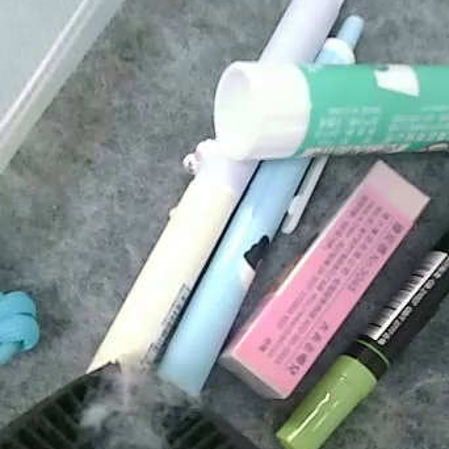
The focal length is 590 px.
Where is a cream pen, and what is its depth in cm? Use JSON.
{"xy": [164, 271], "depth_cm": 13.5}
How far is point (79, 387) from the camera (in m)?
0.117
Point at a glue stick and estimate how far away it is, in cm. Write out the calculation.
Pixel: (381, 106)
Edges: (375, 66), (375, 152)
Apparent size = 152 − 66 = 86 px
Physical size ≈ 1.9 cm
Distance = focal length × physical size / apparent size = 590 × 1.9 / 86 = 13.0 cm
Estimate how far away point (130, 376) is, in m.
0.118
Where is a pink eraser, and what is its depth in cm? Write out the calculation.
Pixel: (324, 280)
Edges: (248, 383), (407, 182)
Apparent size = √((407 − 248)² + (383 − 182)²) = 256 px
Physical size ≈ 6.0 cm
Distance = focal length × physical size / apparent size = 590 × 6.0 / 256 = 13.8 cm
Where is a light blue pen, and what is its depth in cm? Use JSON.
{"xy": [212, 324], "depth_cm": 13.6}
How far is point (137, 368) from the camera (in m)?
0.125
